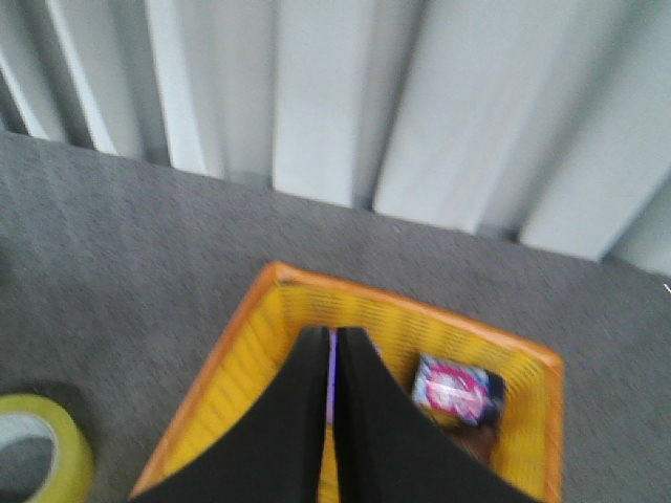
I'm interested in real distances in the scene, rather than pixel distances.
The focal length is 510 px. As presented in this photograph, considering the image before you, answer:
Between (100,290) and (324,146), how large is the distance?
28.1 cm

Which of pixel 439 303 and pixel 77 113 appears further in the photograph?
pixel 77 113

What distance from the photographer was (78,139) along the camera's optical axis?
68.2 cm

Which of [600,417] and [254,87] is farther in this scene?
[254,87]

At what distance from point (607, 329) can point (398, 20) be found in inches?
15.49

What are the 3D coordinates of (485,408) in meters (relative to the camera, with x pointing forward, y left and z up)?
(0.452, -0.134, -0.147)

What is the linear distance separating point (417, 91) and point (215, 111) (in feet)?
0.791

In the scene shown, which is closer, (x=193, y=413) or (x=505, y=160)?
(x=193, y=413)

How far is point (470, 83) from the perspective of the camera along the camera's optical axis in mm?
481

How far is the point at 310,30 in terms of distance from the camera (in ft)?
1.571

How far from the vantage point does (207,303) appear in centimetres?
53.3

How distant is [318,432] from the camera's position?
0.240 feet

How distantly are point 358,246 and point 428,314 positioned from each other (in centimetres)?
14.7

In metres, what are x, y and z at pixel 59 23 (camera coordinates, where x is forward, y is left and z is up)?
(0.526, 0.275, 0.218)

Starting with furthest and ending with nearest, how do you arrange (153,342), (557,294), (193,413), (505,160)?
(557,294) > (505,160) > (153,342) > (193,413)

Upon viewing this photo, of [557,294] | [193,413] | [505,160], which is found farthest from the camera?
[557,294]

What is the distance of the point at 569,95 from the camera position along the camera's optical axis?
1.667ft

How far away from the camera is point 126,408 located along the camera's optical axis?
1.514 ft

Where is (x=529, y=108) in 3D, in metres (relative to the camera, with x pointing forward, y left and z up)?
(0.511, -0.195, 0.129)

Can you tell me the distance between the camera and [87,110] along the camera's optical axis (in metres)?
0.612

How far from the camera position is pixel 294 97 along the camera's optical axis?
544mm

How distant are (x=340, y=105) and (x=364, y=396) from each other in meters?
0.479

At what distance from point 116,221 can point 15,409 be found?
0.723ft
